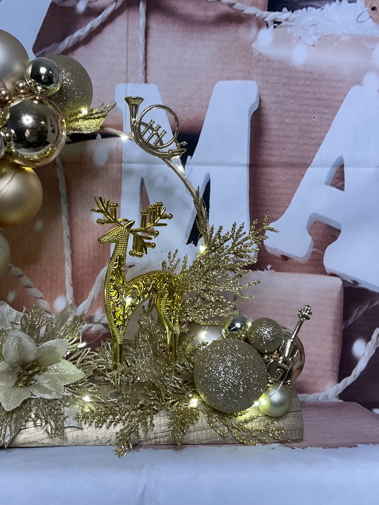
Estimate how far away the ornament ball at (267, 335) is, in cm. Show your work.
Edges: (247, 335), (282, 335)
True size ~ 3.1 cm
Size in the image = 282 - 247 = 35 px
Focal length ~ 560 px
Distance from the camera = focal length * true size / size in the image = 560 * 3.1 / 35 = 49.6 cm
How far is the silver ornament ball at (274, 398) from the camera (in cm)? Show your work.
Edges: (257, 401), (291, 401)
True size ~ 2.9 cm
Size in the image = 291 - 257 = 34 px
Distance from the camera = focal length * true size / size in the image = 560 * 2.9 / 34 = 47.8 cm
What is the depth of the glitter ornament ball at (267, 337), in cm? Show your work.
Edges: (247, 335), (282, 335)
True size ~ 3.1 cm
Size in the image = 282 - 247 = 35 px
Distance from the camera = focal length * true size / size in the image = 560 * 3.1 / 35 = 49.6 cm
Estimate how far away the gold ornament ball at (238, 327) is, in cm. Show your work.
Edges: (236, 311), (228, 338)
True size ~ 2.7 cm
Size in the image = sqrt((236 - 228)**2 + (338 - 311)**2) = 28 px
Distance from the camera = focal length * true size / size in the image = 560 * 2.7 / 28 = 54.0 cm
